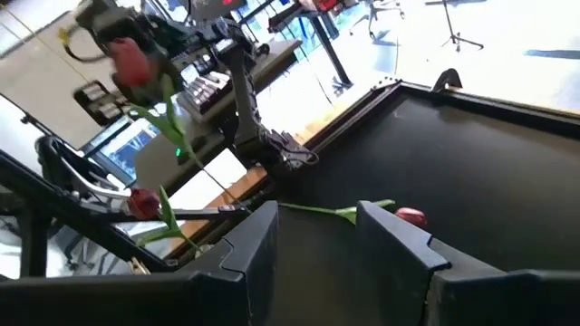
The image puts the point at (82, 161) at a depth of 91.4 inches.
Weighing the point at (149, 176) against the point at (248, 312) for camera distance, the nearer is the point at (248, 312).
The point at (149, 176) and the point at (384, 156) sit about 34.1 inches from each other.
From the viewpoint of this photo, the point at (209, 197) is 34.2 inches away.
The segment joining the point at (248, 312) and the point at (209, 197) has a length of 33.3 inches.
